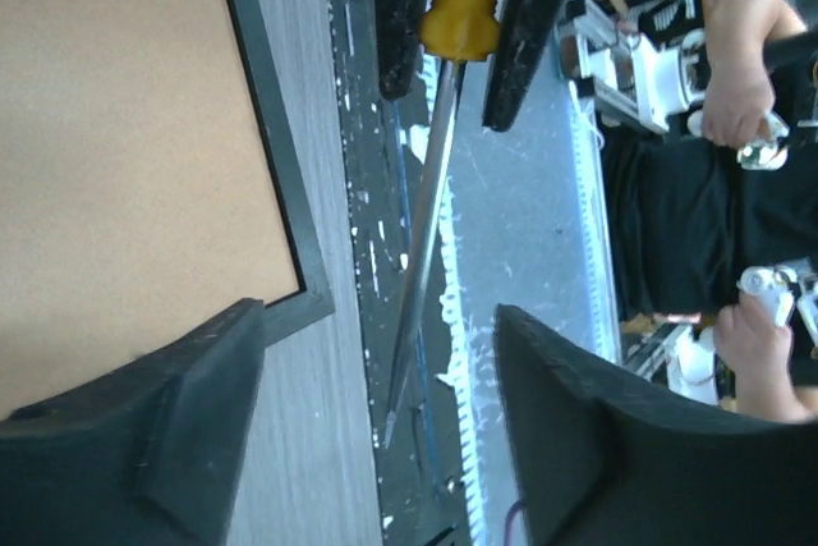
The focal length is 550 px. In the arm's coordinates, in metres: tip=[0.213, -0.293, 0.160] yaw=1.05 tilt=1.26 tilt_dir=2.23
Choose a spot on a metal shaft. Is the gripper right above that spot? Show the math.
Metal shaft: pixel (451, 72)
Where the gripper would land: (145, 330)
Offset right in the picture ≈ -0.027 m (as if seen from straight overhead; perspective puts the point's pixel right of the landing spot)
Offset up in the picture ≈ 0.043 m
Picture right, in the arm's axes = (cos(yaw), sin(yaw)) = (cos(1.05), sin(1.05)) = (0.498, 0.867)
Picture up, in the arm's axes = (-sin(yaw), cos(yaw)) = (-0.867, 0.498)
Move = offset right * picture right + offset up * picture up = -0.027 * (0.498, 0.867) + 0.043 * (-0.867, 0.498) = (-0.051, -0.002) m
New position = tip + move = (0.213, -0.293) + (-0.051, -0.002) = (0.162, -0.295) m
Distance to move = sqrt((-0.051)^2 + (-0.002)^2) = 0.051 m
Lined up (within 0.02 m)? 0.051 >= 0.02, so no
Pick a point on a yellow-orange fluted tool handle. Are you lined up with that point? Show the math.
Yellow-orange fluted tool handle: pixel (447, 39)
Where the gripper would land: (145, 330)
Offset right in the picture ≈ -0.034 m (as if seen from straight overhead; perspective puts the point's pixel right of the landing spot)
Offset up in the picture ≈ 0.046 m
Picture right, in the arm's axes = (cos(yaw), sin(yaw)) = (cos(1.05), sin(1.05)) = (0.498, 0.867)
Picture up, in the arm's axes = (-sin(yaw), cos(yaw)) = (-0.867, 0.498)
Move = offset right * picture right + offset up * picture up = -0.034 * (0.498, 0.867) + 0.046 * (-0.867, 0.498) = (-0.057, -0.007) m
New position = tip + move = (0.213, -0.293) + (-0.057, -0.007) = (0.156, -0.300) m
Distance to move = sqrt((-0.057)^2 + (-0.007)^2) = 0.057 m
Lined up (within 0.02 m)? 0.057 >= 0.02, so no
